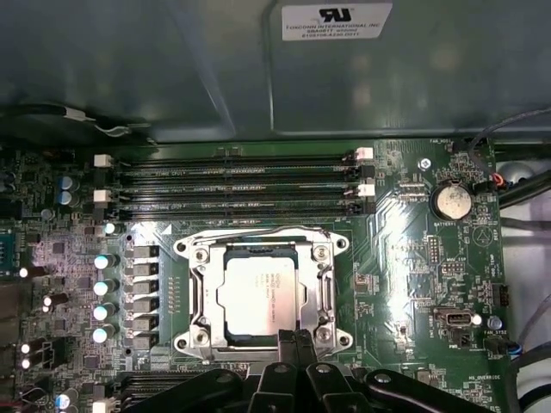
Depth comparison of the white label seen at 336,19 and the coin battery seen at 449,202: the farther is the coin battery.
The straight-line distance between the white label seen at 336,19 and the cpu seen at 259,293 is 0.141 metres.
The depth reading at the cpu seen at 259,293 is 0.191 metres.
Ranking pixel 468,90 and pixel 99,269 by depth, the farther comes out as pixel 99,269.
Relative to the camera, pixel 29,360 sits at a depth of 0.186 metres.
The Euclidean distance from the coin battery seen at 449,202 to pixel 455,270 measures 0.040 metres.
